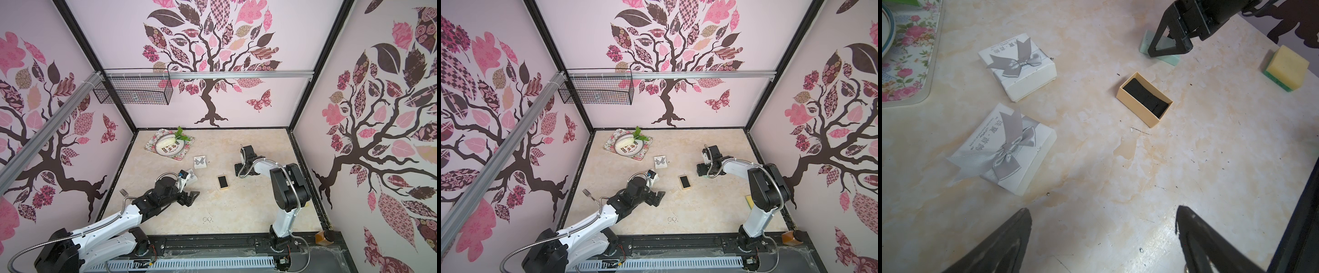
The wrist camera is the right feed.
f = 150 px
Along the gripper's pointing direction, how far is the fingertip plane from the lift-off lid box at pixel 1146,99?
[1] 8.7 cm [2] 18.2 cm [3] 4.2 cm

2

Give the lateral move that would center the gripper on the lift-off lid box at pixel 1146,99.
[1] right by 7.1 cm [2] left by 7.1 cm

1

